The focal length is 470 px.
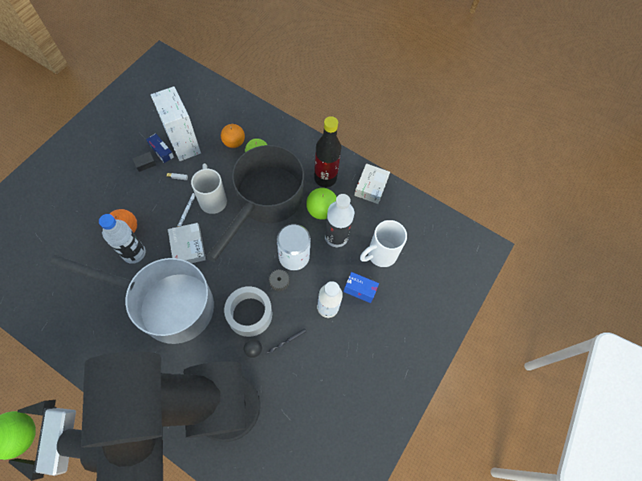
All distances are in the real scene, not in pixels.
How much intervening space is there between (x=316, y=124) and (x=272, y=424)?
1.397 meters

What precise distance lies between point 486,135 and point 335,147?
4.070ft

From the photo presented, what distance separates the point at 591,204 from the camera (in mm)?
1965

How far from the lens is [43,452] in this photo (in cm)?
83.4

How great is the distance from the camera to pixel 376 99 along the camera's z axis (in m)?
2.133

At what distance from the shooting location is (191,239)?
3.684ft

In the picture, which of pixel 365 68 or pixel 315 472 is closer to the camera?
pixel 315 472

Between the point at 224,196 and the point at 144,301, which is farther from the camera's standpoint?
the point at 224,196

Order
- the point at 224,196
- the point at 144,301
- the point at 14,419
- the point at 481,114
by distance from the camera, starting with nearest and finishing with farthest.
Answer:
the point at 14,419, the point at 144,301, the point at 224,196, the point at 481,114

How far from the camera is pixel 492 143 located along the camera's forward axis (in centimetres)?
206.5

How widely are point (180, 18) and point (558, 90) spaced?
182.7 cm

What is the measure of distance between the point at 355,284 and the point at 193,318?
0.378 meters

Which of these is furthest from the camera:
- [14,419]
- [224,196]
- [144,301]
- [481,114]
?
[481,114]

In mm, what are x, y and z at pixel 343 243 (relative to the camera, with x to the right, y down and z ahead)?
(56, 7, 1151)

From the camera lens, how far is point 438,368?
41.52 inches

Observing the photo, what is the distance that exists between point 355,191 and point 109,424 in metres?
0.781

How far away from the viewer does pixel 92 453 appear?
770 mm

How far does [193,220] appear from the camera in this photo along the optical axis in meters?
1.172

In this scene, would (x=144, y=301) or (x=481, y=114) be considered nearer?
(x=144, y=301)

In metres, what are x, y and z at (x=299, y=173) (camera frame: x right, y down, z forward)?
(-0.053, -0.167, 1.179)

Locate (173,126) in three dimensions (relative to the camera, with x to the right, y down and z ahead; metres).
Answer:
(-0.347, -0.270, 1.115)

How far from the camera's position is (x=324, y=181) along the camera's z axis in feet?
3.938

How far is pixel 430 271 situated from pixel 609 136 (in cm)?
150.3
